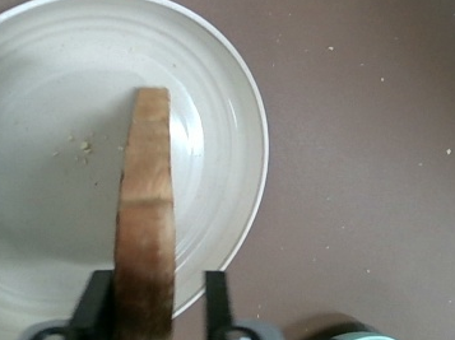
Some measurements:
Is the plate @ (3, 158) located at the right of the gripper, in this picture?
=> no
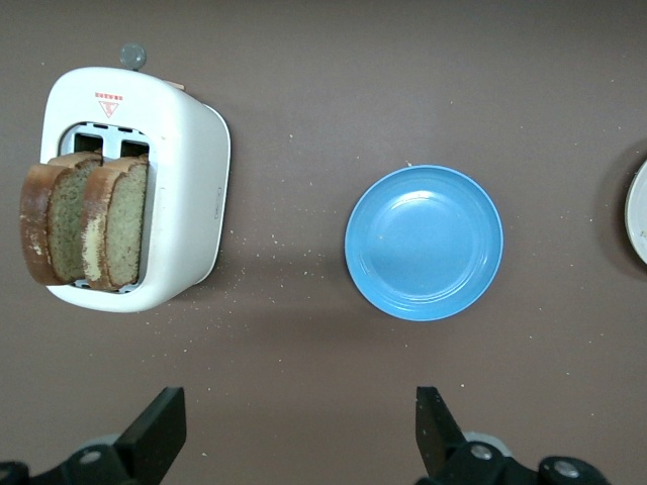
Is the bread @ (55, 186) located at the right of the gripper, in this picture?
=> no
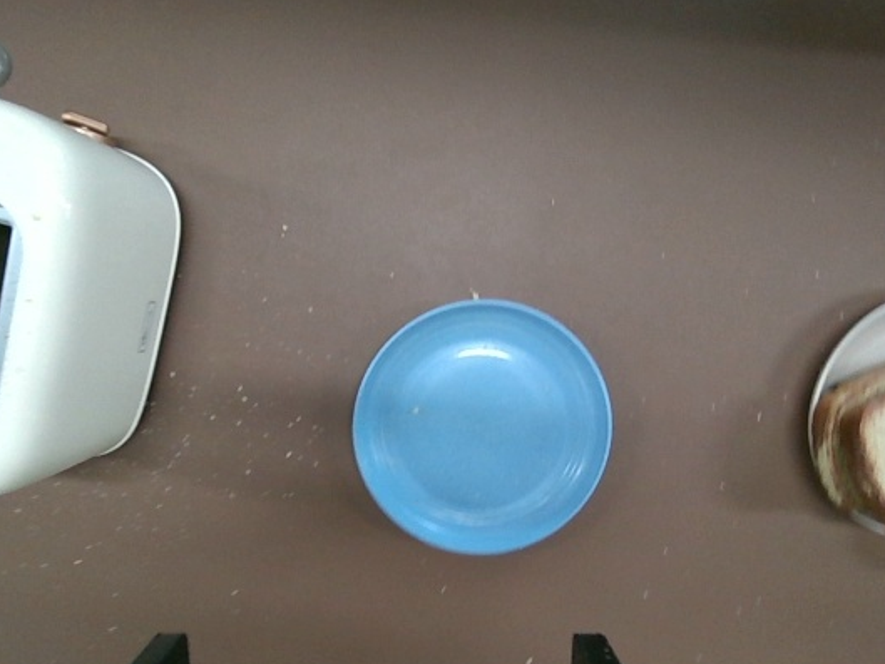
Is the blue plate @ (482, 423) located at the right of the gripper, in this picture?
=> yes
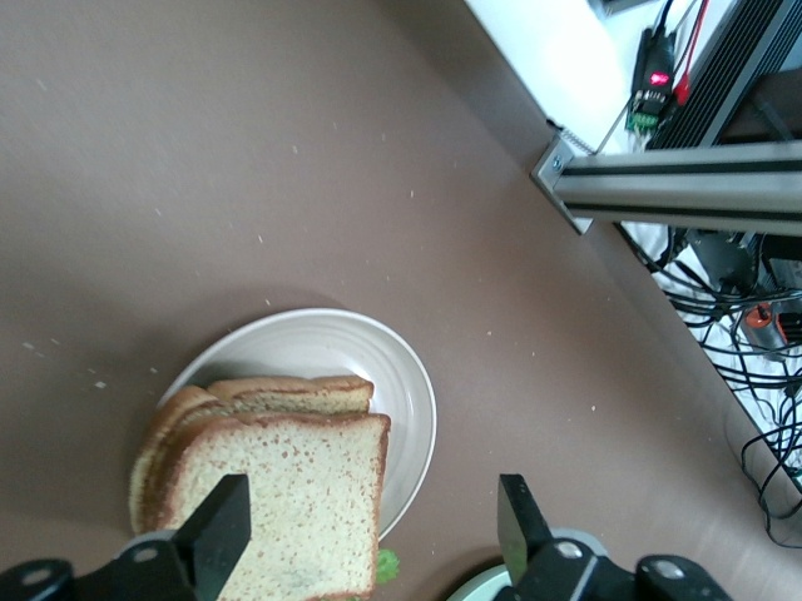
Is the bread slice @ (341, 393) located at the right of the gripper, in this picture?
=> no
